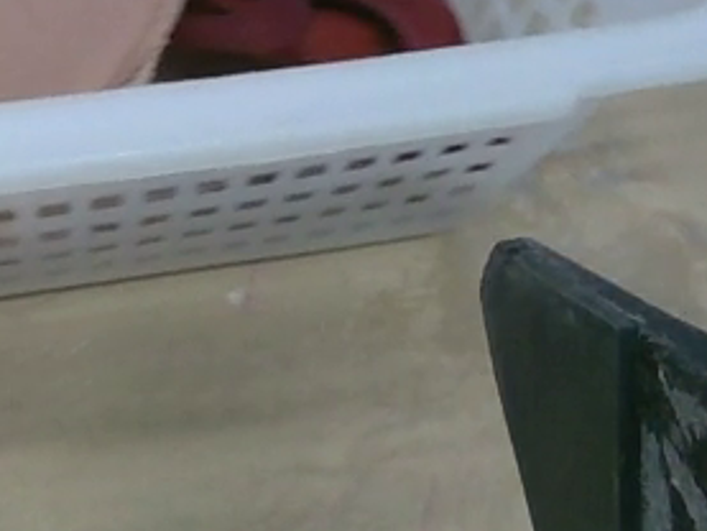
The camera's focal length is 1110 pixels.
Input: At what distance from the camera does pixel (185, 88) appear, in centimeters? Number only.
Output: 17.4
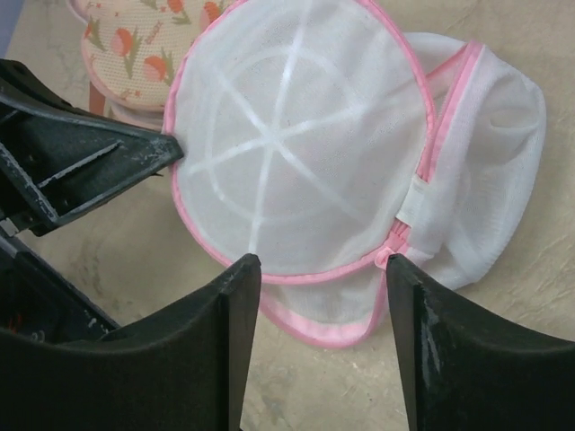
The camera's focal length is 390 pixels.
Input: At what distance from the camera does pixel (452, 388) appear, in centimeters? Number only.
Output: 7.1
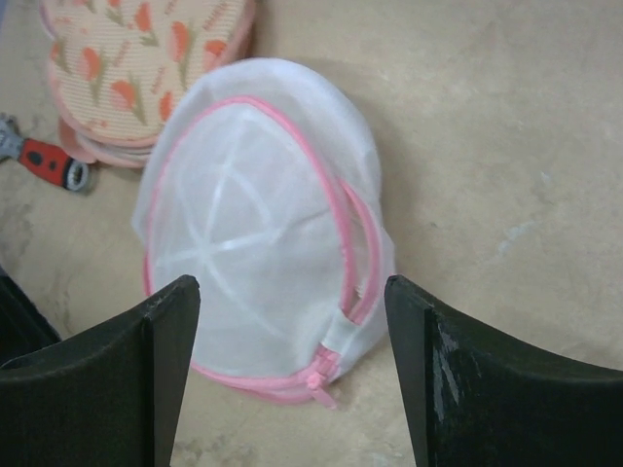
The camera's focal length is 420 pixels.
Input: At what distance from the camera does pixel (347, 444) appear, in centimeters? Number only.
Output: 22.3
